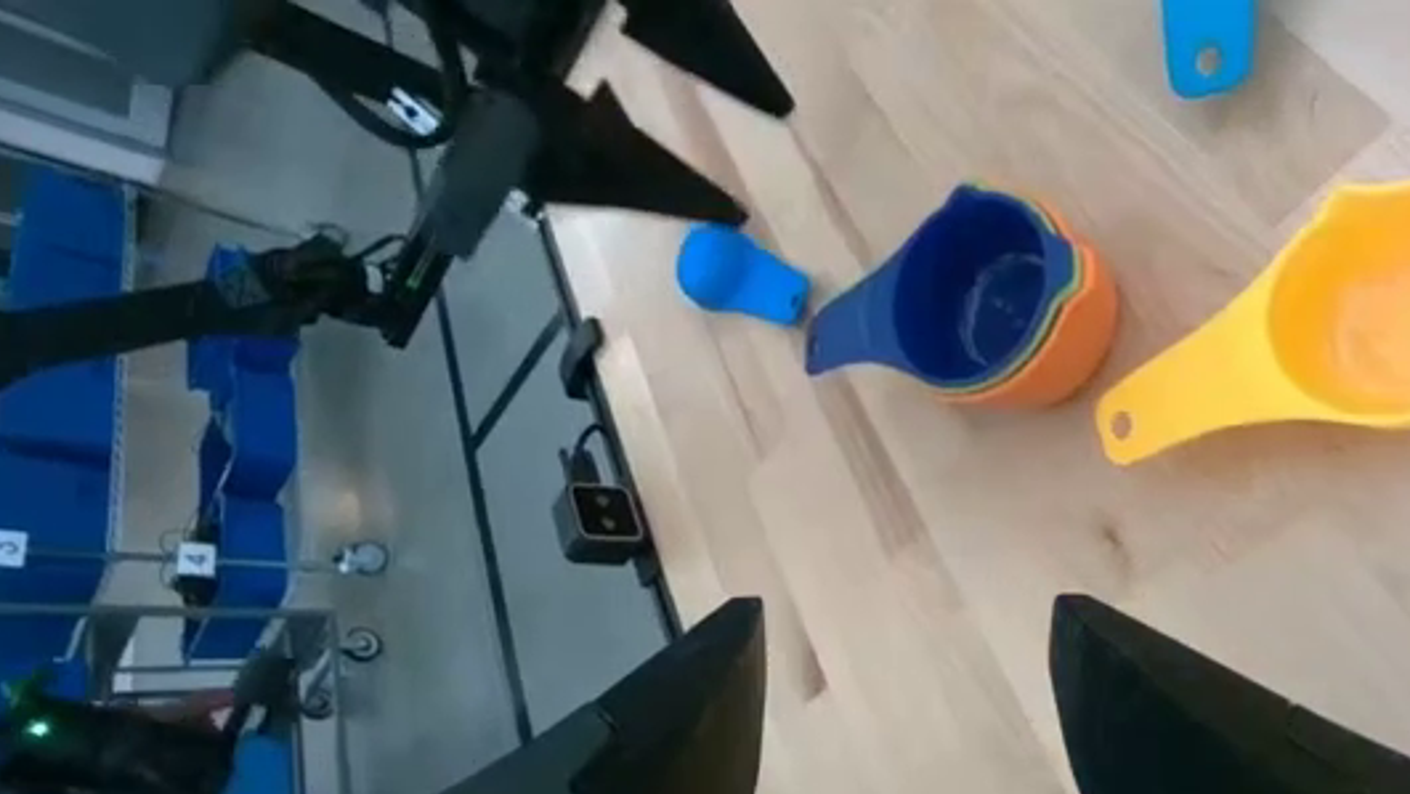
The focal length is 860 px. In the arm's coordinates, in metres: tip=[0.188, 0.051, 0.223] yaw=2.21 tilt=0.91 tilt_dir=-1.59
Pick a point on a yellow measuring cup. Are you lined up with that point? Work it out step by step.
Yellow measuring cup: pixel (1376, 335)
Spot straight below the gripper: (1381, 615)
Offset right in the picture ≈ 0.007 m
Offset up in the picture ≈ 0.090 m
Picture right, in the arm's axes = (cos(yaw), sin(yaw)) = (cos(2.21), sin(2.21)) = (-0.597, 0.803)
Picture up, in the arm's axes = (-sin(yaw), cos(yaw)) = (-0.803, -0.597)
Move = offset right × picture right + offset up × picture up = 0.007 × (-0.597, 0.803) + 0.090 × (-0.803, -0.597) = (-0.076, -0.048) m
Goal = tip + move = (0.188, 0.051) + (-0.076, -0.048) = (0.112, 0.003) m
Length of the move = √((-0.076)² + (-0.048)²) = 0.090 m
Lined up (within 0.02 m)? 0.090 ≥ 0.02, so no
